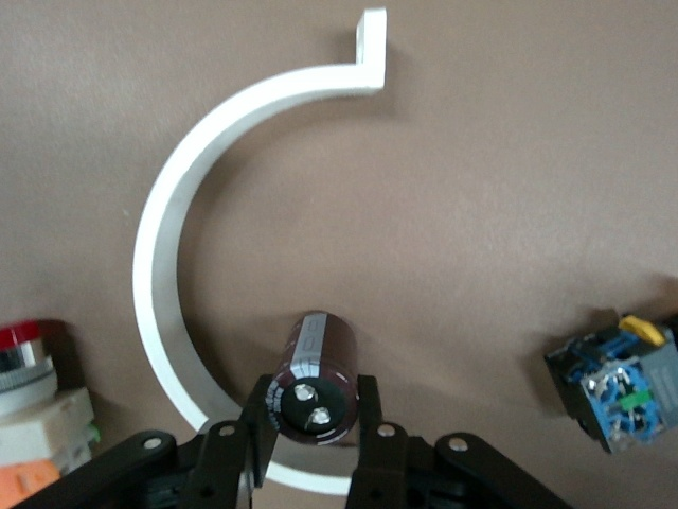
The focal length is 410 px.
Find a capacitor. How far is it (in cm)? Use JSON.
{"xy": [315, 375], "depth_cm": 12.6}
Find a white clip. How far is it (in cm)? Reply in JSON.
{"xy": [157, 266], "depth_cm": 14.9}
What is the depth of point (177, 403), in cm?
15.1
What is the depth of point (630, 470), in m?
0.19
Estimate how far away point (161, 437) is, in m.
0.11
